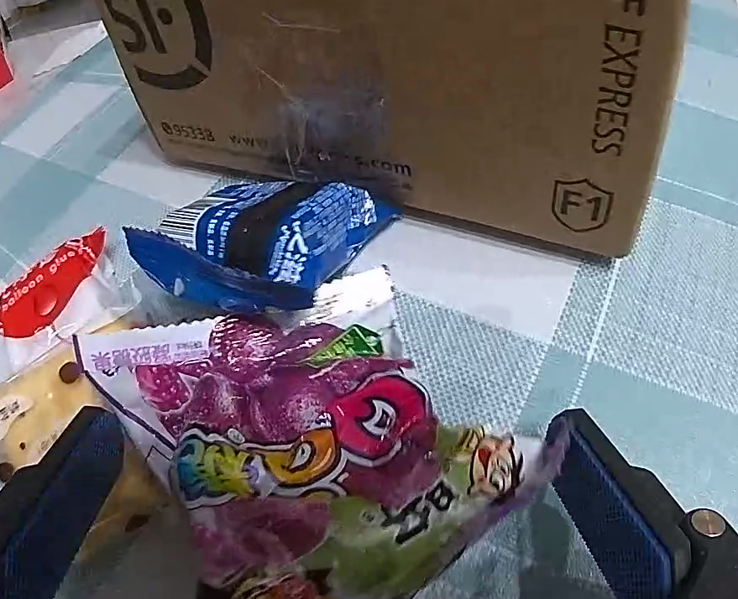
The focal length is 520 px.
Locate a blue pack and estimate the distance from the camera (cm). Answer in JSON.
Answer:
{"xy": [269, 241], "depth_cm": 13.9}

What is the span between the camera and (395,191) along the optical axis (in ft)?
0.58

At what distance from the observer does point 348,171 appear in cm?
17.7

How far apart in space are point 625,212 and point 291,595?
0.13m

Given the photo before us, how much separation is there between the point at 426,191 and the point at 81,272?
0.13 metres

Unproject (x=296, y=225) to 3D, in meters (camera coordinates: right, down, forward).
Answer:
(-0.020, -0.021, 0.144)

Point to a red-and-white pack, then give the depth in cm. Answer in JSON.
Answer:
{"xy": [50, 295], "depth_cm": 16.0}

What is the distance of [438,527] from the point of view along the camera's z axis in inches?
4.01

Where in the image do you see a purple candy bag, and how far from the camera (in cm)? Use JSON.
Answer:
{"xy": [310, 445], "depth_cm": 10.6}

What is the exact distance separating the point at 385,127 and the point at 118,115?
0.21 meters

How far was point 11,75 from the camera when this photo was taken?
2.213 feet

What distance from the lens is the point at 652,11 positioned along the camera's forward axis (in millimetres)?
89

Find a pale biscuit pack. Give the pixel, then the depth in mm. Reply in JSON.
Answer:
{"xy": [25, 404], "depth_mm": 132}

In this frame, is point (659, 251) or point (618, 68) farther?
point (659, 251)

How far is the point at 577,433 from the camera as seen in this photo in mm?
103

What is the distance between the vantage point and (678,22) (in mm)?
88

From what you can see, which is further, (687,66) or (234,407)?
(687,66)

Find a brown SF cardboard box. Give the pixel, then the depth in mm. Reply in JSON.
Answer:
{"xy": [418, 59], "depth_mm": 128}

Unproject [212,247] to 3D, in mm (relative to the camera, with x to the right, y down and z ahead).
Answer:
(-44, -14, 141)

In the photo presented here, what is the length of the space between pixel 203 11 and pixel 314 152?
2.50 inches

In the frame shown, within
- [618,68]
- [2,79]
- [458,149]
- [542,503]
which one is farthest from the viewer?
[2,79]

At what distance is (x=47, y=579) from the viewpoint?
0.220 feet
